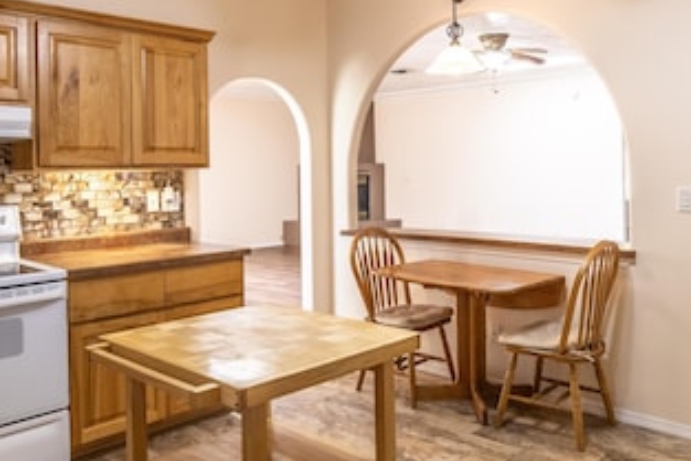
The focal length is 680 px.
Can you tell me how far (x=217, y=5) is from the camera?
164 inches

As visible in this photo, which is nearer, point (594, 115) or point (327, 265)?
point (327, 265)

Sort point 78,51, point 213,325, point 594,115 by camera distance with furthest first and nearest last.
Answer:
point 594,115, point 78,51, point 213,325

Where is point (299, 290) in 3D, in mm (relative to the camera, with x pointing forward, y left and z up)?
(7121, 496, -612)

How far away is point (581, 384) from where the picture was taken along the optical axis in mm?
3783

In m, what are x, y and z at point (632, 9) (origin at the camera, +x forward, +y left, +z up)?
(3.39, -1.43, 1.11)

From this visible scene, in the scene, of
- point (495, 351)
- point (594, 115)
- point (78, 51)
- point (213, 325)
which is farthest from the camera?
point (594, 115)

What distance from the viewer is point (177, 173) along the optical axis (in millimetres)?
4059

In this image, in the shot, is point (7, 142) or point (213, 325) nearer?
point (213, 325)

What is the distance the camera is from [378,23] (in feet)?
14.9

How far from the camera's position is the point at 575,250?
376 cm

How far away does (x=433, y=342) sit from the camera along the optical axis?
4438 millimetres

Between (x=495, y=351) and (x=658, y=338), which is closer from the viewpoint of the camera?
(x=658, y=338)

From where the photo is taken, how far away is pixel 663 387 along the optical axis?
346 centimetres

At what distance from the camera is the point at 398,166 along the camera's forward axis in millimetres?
10360

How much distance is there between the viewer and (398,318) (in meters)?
3.90

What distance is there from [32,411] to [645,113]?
3175mm

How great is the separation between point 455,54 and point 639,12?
36.7 inches

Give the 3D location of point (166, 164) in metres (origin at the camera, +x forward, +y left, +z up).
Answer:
(3.65, 0.98, 0.37)

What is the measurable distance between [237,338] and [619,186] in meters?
7.43

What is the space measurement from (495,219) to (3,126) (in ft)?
24.6

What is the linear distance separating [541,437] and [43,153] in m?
2.77

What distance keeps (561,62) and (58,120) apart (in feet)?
21.7
